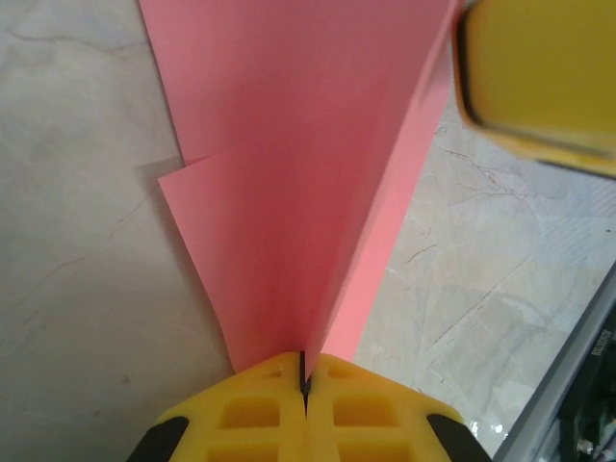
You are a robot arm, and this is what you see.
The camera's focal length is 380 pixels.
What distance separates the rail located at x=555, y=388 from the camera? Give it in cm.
About 26.6 centimetres.
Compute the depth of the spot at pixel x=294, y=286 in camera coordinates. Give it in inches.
About 3.6 inches.
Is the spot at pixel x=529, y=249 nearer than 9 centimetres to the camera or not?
No.
